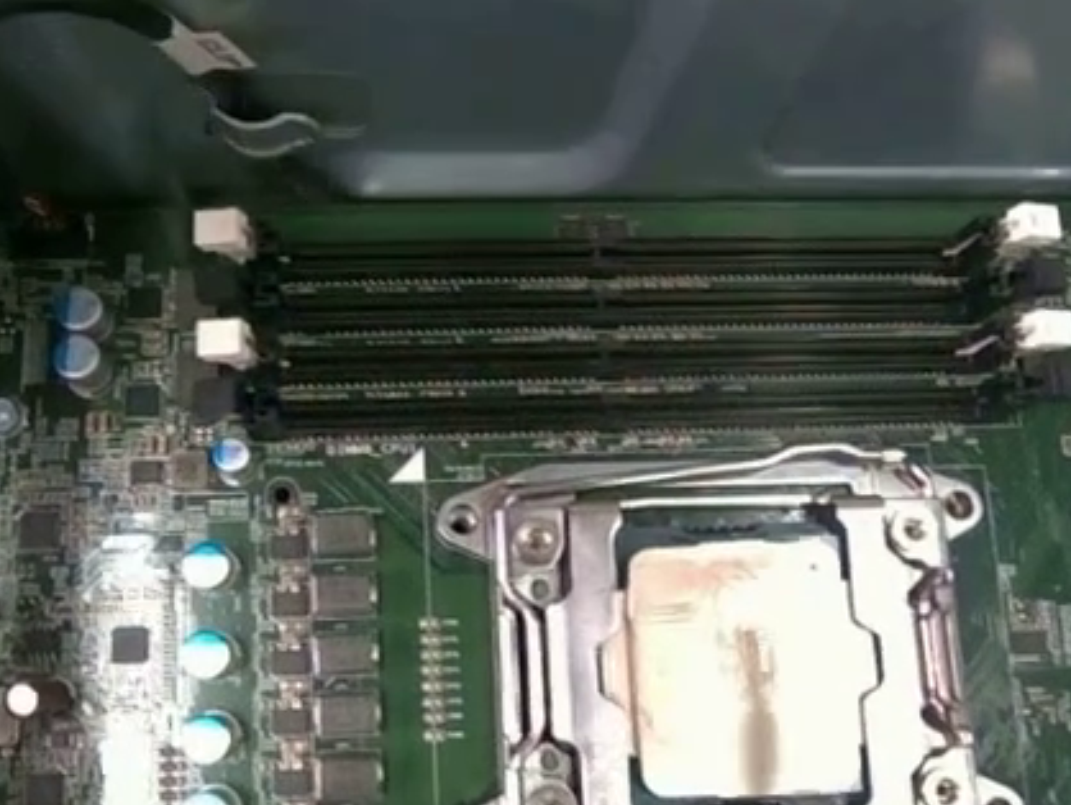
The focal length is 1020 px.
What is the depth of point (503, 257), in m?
0.193
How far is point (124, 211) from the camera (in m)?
0.192
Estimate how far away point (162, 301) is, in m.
0.189
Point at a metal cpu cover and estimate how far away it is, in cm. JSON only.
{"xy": [723, 634], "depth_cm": 17.7}
